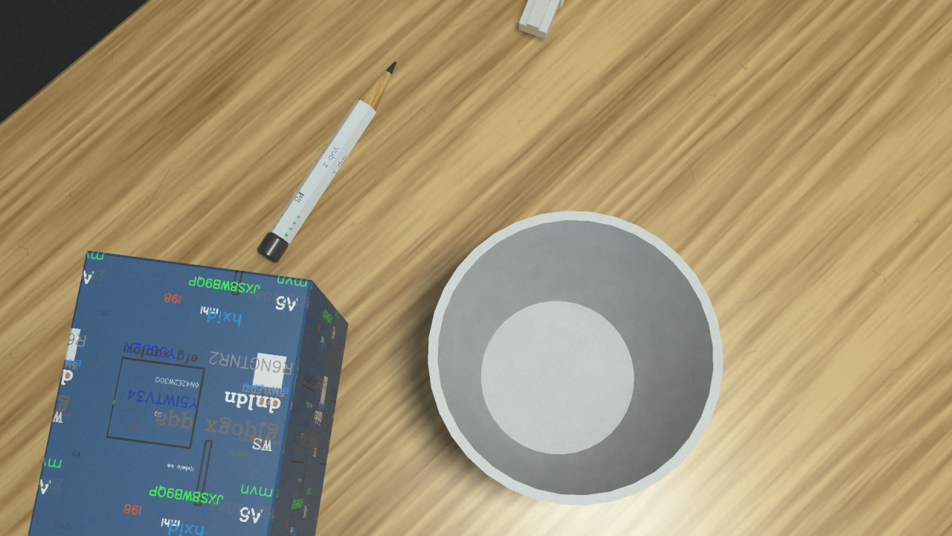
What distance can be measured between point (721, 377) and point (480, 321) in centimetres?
9.1

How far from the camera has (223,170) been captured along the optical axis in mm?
420

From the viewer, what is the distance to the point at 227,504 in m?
0.304

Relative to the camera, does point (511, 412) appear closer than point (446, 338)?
No

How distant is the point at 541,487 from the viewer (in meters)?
0.325

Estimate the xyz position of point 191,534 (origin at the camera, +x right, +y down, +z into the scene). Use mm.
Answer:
(-81, 75, 303)

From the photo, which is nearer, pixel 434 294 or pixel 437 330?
pixel 437 330

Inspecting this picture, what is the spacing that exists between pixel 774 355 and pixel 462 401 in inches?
5.13

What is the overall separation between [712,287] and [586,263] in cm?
6.9

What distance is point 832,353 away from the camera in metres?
0.406

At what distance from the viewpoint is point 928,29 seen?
16.99 inches

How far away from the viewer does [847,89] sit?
0.427m

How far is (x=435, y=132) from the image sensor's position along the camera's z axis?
0.423 meters

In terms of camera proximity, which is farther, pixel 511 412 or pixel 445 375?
pixel 511 412

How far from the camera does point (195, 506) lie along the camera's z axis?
0.304m

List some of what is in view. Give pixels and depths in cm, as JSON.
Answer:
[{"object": "pencil", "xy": [323, 170], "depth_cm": 41.1}]

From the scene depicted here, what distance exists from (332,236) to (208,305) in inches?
4.14

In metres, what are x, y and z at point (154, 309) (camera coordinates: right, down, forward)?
(-0.095, 0.012, 0.315)
